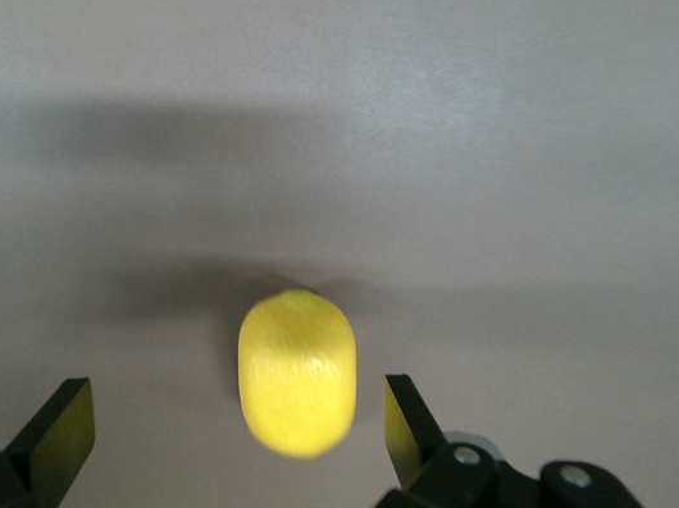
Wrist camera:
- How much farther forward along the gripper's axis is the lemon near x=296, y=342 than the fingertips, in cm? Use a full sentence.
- Along the tool axis, the lemon near x=296, y=342 sits beyond the tool tip by 6.1 cm.
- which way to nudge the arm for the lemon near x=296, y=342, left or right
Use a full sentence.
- Aligning the TCP with the lemon near x=296, y=342 requires a shift to the right.
